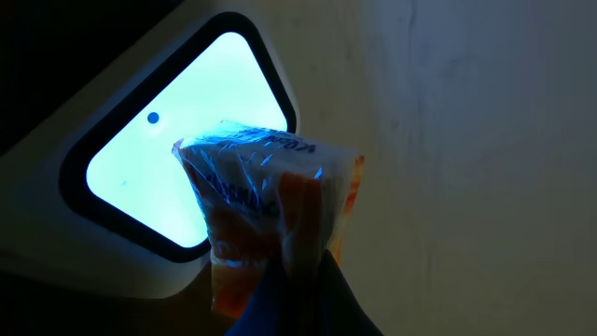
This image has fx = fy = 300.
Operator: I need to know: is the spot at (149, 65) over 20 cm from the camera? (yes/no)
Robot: no
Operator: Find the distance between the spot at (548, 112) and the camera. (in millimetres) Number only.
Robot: 153
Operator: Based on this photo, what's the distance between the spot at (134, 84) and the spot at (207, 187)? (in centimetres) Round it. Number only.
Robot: 4
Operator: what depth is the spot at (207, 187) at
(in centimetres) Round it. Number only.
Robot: 9
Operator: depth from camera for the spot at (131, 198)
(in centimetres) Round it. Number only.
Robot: 10
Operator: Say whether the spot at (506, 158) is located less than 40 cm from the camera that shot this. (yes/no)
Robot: yes
